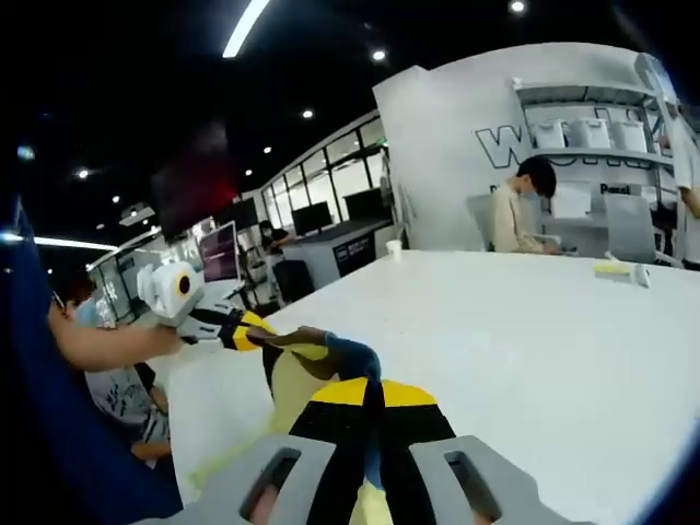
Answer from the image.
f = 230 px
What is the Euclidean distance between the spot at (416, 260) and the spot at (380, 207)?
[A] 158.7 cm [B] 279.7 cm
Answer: [B]
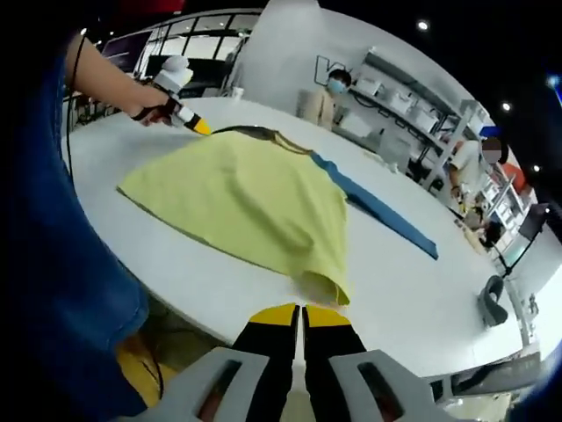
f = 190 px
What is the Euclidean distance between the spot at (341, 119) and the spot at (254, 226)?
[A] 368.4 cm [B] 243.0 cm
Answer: [B]
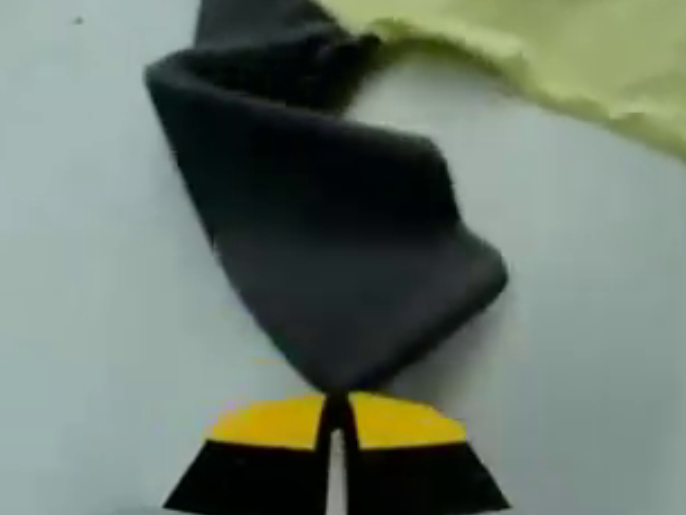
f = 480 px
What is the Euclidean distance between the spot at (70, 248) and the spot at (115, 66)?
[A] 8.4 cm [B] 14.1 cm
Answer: [B]
